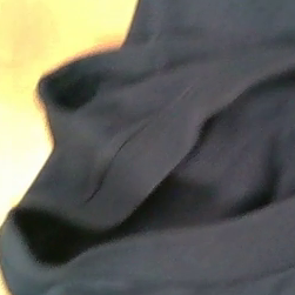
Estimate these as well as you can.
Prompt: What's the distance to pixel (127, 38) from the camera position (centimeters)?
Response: I'd estimate 23.3 cm.

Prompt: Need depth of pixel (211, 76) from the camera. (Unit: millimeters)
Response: 180 mm from the camera.

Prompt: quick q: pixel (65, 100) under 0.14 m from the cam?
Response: no

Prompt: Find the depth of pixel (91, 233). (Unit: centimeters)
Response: That's 18.9 cm.

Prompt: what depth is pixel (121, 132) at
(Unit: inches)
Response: Roughly 7.3 in.

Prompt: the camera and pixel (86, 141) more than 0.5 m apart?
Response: no

